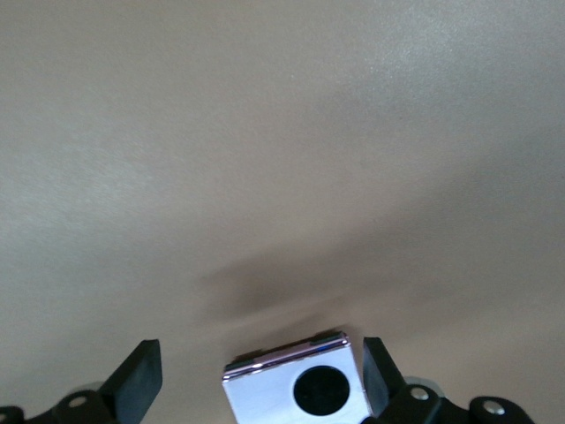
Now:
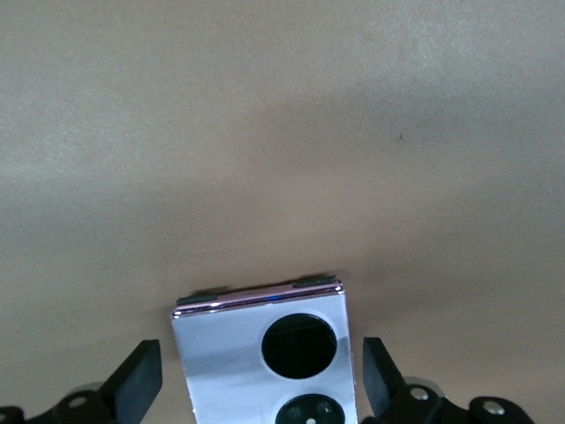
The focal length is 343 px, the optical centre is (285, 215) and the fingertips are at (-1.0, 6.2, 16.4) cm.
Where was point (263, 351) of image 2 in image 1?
[295, 397]
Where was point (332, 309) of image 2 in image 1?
[342, 359]
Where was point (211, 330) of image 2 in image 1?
[253, 387]
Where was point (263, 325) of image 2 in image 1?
[292, 378]
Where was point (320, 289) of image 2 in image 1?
[331, 344]
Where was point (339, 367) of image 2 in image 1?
[354, 402]
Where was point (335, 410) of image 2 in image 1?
out of view
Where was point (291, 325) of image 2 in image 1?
[313, 375]
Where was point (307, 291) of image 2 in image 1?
[321, 347]
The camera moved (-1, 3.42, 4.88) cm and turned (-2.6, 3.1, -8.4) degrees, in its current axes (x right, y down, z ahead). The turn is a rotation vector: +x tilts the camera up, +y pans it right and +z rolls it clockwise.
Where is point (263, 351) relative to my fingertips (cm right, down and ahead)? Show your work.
Match in image 1: (295, 397)
Lens distortion: small
With the camera's turn undone = (295, 397) rotated by (2.6, -3.1, 8.4) degrees = (251, 376)
Disparity in y = 376 - 351 = 25 px
Pixels from centre = 376 - 215 = 161 px
Depth = (focal length × move down - pixels from centre × move ahead) / disparity = (343 × 3.42 - 161 × 4.88) / 25 = (1173.06 - 785.68) / 25 = 387.38 / 25 = 15.5 cm
Right of the camera = (x - centre x) × depth / focal length = (263 - 285) × 15.5 / 343 = -1.0 cm
Down from the camera = (y - centre y) × depth / focal length = (351 - 215) × 15.5 / 343 = 6.1 cm
Offset = (right, down, depth) - fingertips = (-1.0, 6.1, 15.5) - (-1.0, 6.2, 16.4) = (0.0, -0.1, -0.9) cm
Between the fingers? yes
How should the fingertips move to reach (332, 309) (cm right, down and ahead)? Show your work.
Match in image 1: (342, 359)
Lens distortion: small
With the camera's turn undone = (342, 359) rotated by (2.6, -3.1, 8.4) degrees = (302, 346)
Disparity in y = 346 - 309 = 37 px
Pixels from centre = 346 - 215 = 131 px
Depth = (focal length × move down - pixels from centre × move ahead) / disparity = (343 × 3.42 - 131 × 4.88) / 37 = (1173.06 - 639.28) / 37 = 533.78 / 37 = 14.4 cm
Right of the camera = (x - centre x) × depth / focal length = (332 - 285) × 14.4 / 343 = 2.0 cm
Down from the camera = (y - centre y) × depth / focal length = (309 - 215) × 14.4 / 343 = 3.9 cm
Offset = (right, down, depth) - fingertips = (2.0, 3.9, 14.4) - (-1.0, 6.2, 16.4) = (3.0, -2.3, -2.0) cm
Between the fingers? no
